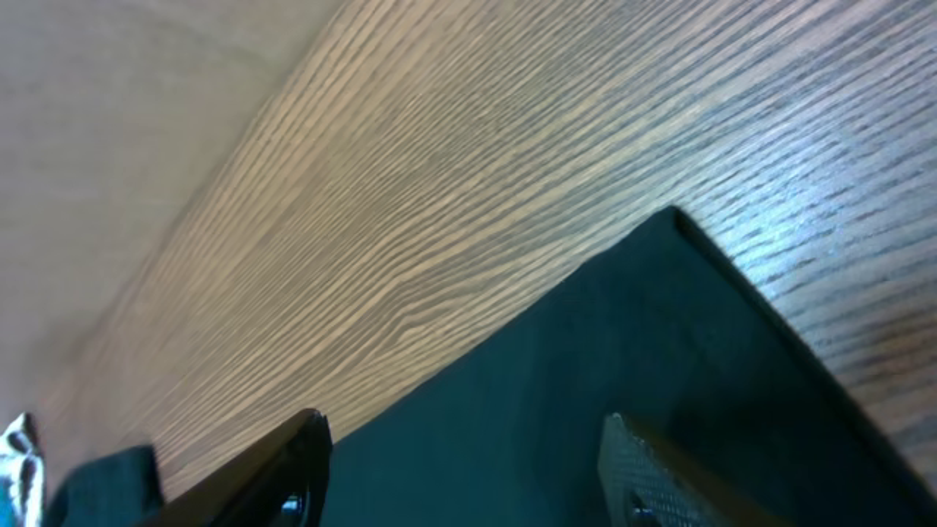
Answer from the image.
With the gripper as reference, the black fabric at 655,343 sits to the right.
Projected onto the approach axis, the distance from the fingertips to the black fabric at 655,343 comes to 5.0cm.
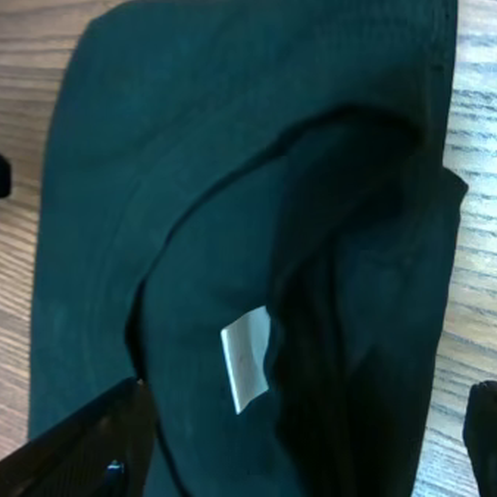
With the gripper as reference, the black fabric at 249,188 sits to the left.
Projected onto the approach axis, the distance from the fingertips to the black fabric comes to 11.1cm.
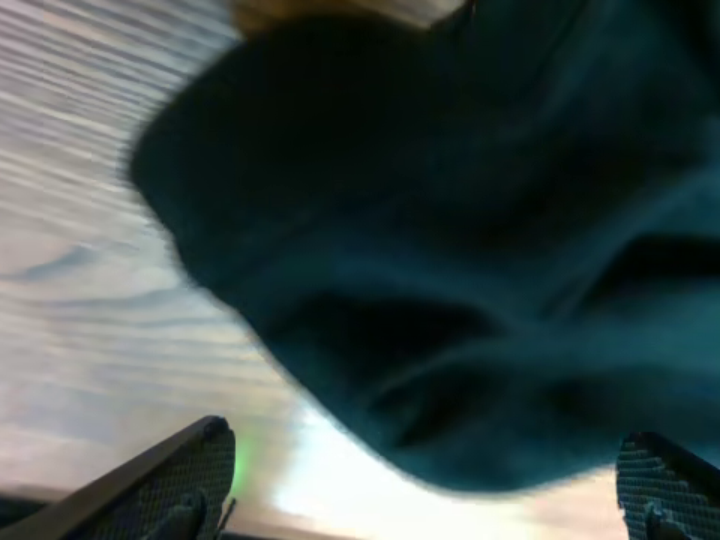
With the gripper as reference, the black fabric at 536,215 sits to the right.
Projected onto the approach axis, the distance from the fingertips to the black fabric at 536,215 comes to 4.2cm.
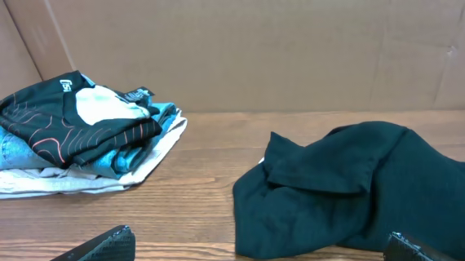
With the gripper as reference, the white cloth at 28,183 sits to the left.
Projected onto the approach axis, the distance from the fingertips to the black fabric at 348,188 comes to 14.1cm.
